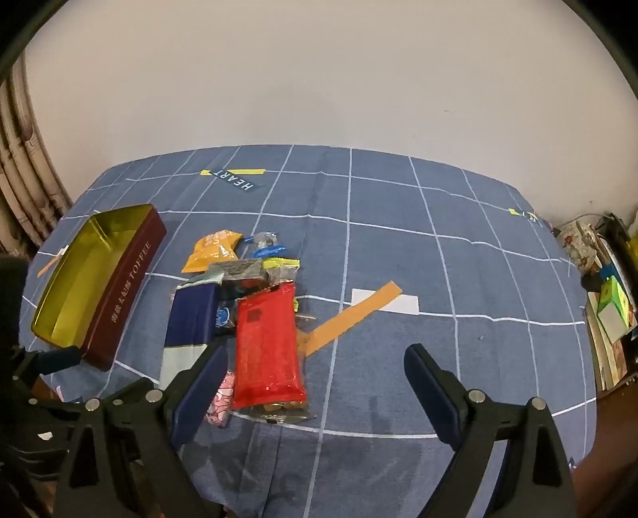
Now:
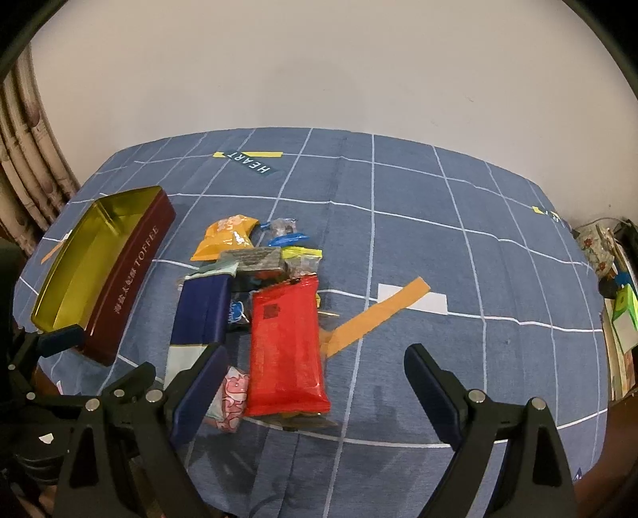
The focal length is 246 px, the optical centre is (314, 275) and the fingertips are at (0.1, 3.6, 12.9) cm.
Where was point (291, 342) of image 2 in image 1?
[273, 342]
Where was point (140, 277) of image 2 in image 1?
[135, 288]
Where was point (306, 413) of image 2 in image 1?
[287, 406]
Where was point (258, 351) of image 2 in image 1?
[243, 351]
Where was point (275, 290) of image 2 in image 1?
[257, 297]
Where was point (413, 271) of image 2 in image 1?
[387, 276]
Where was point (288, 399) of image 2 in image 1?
[271, 393]
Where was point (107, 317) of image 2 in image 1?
[105, 325]
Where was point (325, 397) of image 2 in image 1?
[305, 392]
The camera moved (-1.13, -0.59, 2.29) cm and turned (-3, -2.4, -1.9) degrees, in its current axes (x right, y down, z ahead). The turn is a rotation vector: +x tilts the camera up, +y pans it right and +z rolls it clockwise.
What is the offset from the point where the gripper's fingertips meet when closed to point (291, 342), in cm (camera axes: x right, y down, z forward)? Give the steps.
In image 1: (273, 342)
Lens distortion: small
Without the rotation = (273, 342) rotated by (3, 2.4, 1.9) degrees = (282, 327)
Shift in y = 327 - 342 = -15 px
Pixels from centre = 327 - 275 = 52 px
Depth = (focal length × move down - pixels from centre × move ahead) / shift = (246 × (-0.59) - 52 × 2.29) / (-15) = (-145.14 - 119.08) / (-15) = -264.22 / (-15) = 17.6 cm
Right of the camera = (x - centre x) × depth / focal length = (291 - 314) × 17.6 / 246 = -1.6 cm
Down from the camera = (y - centre y) × depth / focal length = (342 - 275) × 17.6 / 246 = 4.8 cm
From the fingertips = (right, down, depth) - fingertips = (-1.6, 4.8, 17.6) - (0.1, 3.6, 12.9) = (-1.7, 1.2, 4.7) cm
Between the fingers? no
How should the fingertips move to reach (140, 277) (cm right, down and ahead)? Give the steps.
In image 1: (135, 288)
Lens distortion: too large to triangulate
Depth ≈ 23.8 cm
Right of the camera ≈ -20.7 cm
Down from the camera ≈ 0.2 cm
From the fingertips = (right, down, depth) - fingertips = (-20.7, 0.2, 23.8) - (0.1, 3.6, 12.9) = (-20.8, -3.4, 10.9) cm
Between the fingers? no
